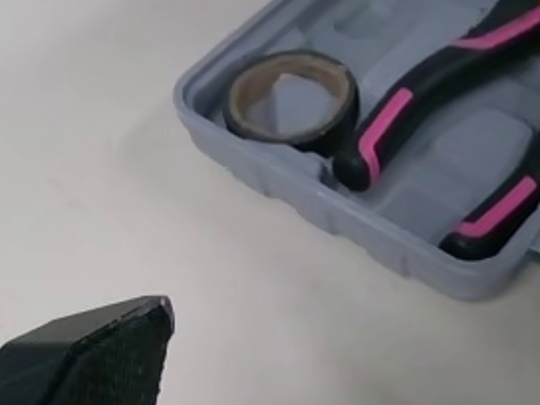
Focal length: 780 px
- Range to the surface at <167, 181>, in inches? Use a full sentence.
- From the lens, the surface at <167, 181> is about 9.9 in away.
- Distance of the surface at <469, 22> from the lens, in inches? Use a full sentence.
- The surface at <469, 22> has a depth from the camera of 10.9 in.
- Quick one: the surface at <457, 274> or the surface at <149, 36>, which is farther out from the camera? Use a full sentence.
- Between the surface at <149, 36> and the surface at <457, 274>, the object deeper in the scene is the surface at <149, 36>.
